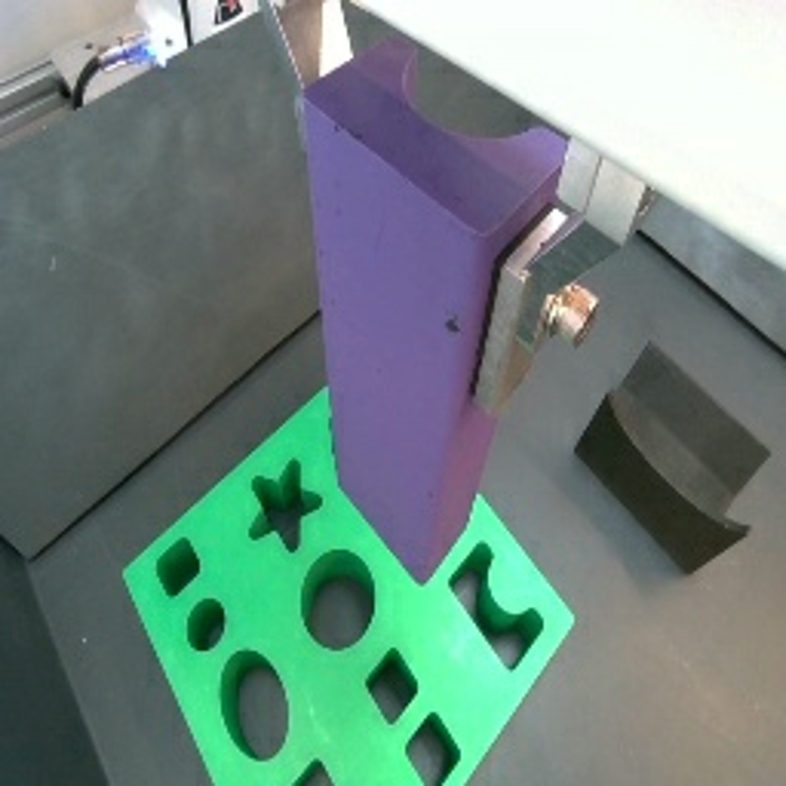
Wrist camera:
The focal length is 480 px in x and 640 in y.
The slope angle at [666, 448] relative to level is 2°.
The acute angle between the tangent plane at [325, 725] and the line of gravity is 90°.
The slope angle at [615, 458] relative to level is 88°.
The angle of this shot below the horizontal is 58°.
